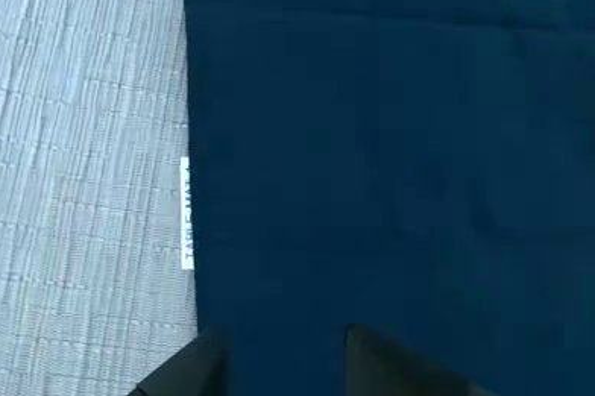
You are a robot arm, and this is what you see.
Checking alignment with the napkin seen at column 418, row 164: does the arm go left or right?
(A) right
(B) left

A

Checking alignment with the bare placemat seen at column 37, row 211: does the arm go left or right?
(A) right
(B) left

B

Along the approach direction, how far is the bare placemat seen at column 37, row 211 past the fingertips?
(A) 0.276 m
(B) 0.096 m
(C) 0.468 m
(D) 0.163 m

B

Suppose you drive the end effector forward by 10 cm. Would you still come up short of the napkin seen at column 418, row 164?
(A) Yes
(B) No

A

